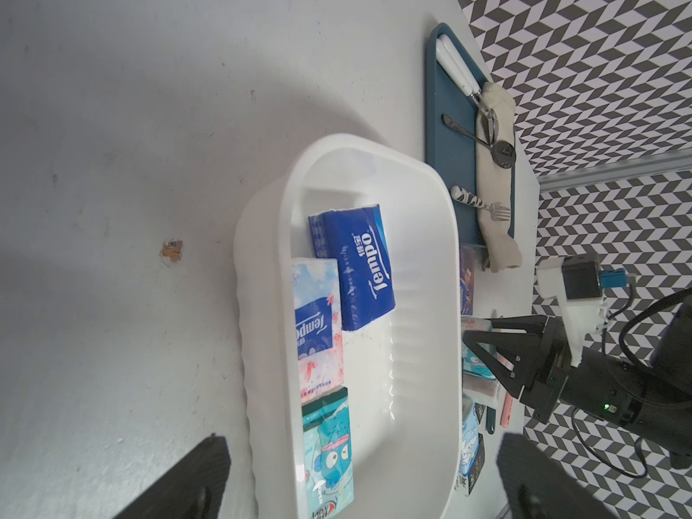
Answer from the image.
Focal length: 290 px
Prompt: Okay, the spot at pixel (234, 390) versus the spot at pixel (510, 302): which one's closer to the camera?
Response: Pretty sure it's the spot at pixel (234, 390).

Prompt: Find which of the spot at pixel (559, 163) and the spot at pixel (510, 350) lies farther from the camera.
Response: Probably the spot at pixel (559, 163).

Prompt: How far do you reckon the spot at pixel (234, 390) is from the spot at pixel (510, 350), in mm?
Response: My estimate is 265 millimetres.

Prompt: What distance is the spot at pixel (489, 265) from the camera at, in mm?
Response: Somewhere near 446 millimetres.

Prompt: How far away does the spot at pixel (36, 501) sit from the point where this was shot, in mm?
Response: Depth: 102 millimetres.

Prompt: how far between the spot at pixel (36, 501) and the spot at pixel (489, 265)
Give it in mm.
Response: Roughly 483 millimetres in a straight line.

Prompt: Need depth of the spot at pixel (99, 278) from the camera. Give it in mm.
Response: Estimated at 116 millimetres.

Prompt: Find the distance between the spot at pixel (559, 163) and the spot at pixel (510, 302). Give it in mm.
Response: Approximately 387 millimetres.

